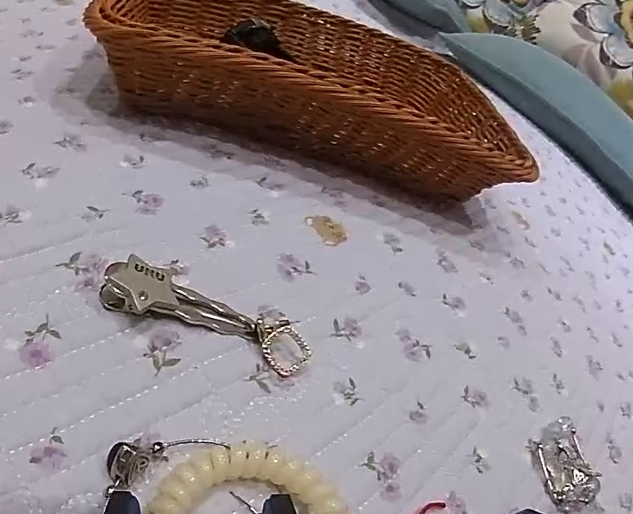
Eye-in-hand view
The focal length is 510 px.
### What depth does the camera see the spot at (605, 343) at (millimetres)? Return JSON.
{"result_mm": 326}

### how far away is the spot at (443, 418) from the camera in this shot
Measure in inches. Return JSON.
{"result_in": 8}

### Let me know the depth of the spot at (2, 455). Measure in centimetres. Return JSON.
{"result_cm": 10}

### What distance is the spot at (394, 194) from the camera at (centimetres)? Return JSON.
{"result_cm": 32}

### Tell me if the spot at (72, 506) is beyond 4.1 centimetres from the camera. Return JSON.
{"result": true}

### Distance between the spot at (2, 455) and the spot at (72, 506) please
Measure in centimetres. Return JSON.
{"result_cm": 2}

